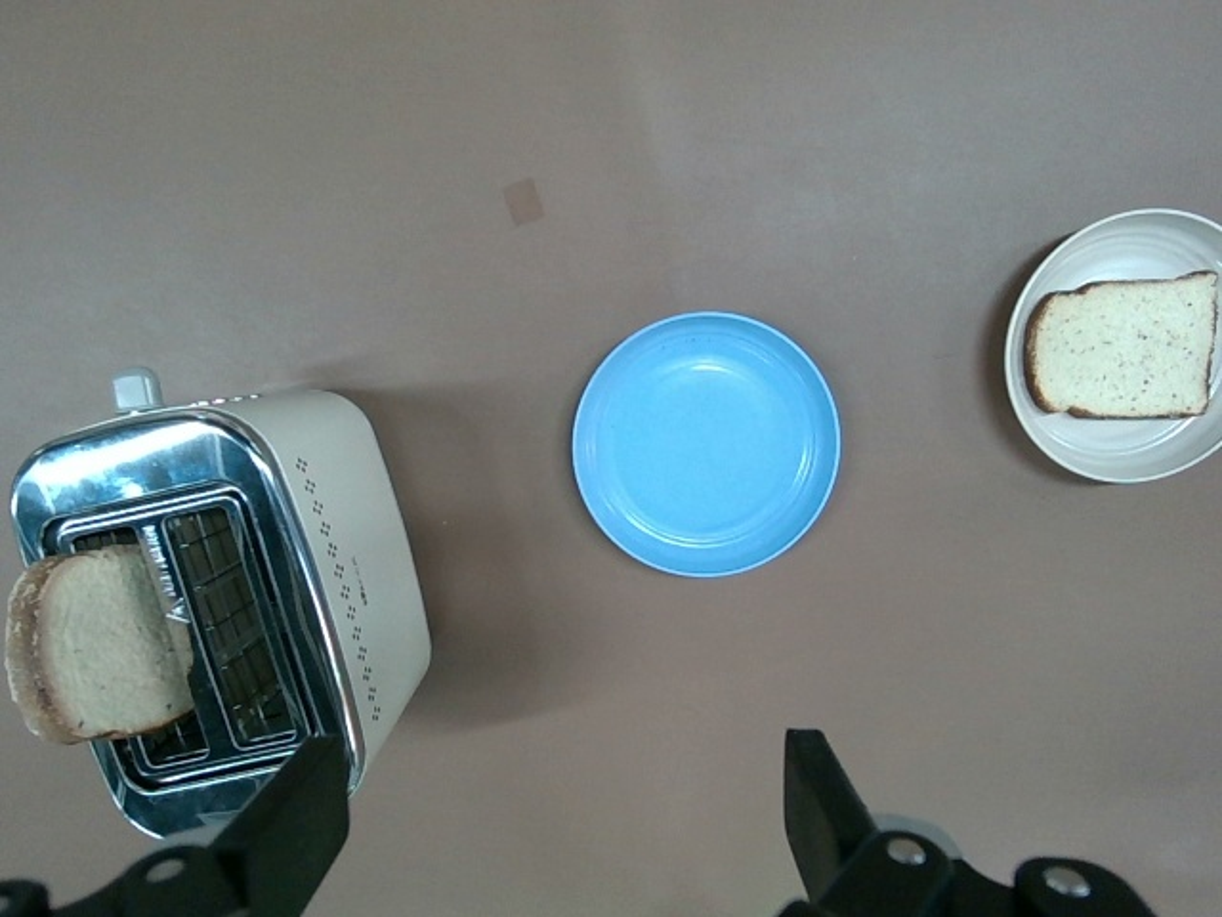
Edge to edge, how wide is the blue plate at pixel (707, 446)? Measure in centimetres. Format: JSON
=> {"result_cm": 20.2}
